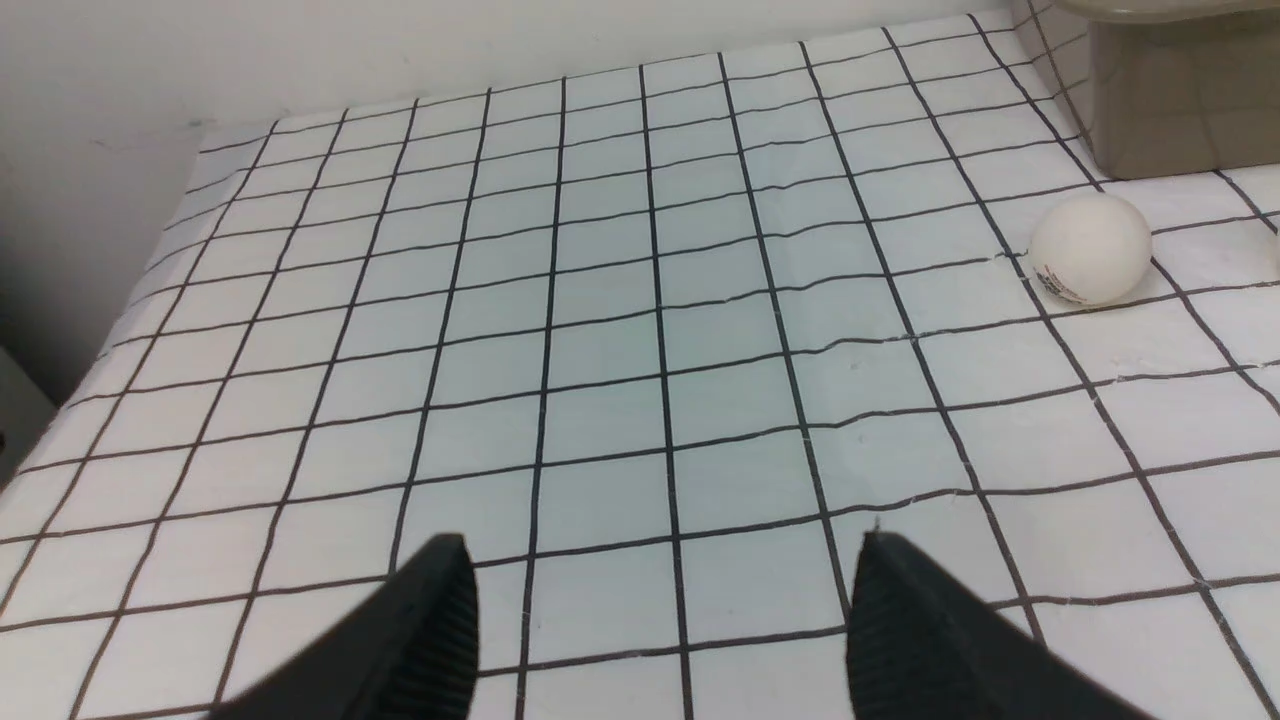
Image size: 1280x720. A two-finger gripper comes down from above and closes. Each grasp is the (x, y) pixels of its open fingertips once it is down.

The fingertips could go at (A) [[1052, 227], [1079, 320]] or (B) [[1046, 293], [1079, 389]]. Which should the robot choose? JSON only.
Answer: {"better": "A", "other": "misses"}

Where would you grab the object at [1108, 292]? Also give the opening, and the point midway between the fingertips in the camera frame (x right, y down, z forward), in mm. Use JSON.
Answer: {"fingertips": [[1010, 227], [1178, 306]], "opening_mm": 71, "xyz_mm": [168, -41, 343]}

